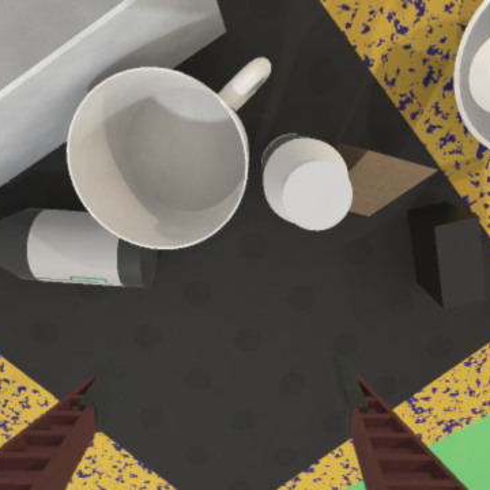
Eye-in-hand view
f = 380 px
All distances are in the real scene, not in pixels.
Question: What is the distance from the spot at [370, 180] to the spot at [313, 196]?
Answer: 88 millimeters.

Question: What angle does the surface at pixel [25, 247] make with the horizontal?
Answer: 15°.

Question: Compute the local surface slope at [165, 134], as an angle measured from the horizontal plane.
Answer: 0°.

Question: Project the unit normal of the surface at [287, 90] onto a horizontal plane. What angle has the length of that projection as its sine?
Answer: 0°.

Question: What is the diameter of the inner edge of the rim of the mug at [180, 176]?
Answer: 87 millimeters.

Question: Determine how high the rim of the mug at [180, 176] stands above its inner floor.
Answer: 84 millimeters.

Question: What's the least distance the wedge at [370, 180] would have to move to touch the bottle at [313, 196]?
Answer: 7 millimeters.

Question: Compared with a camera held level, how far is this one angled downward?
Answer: 72°.

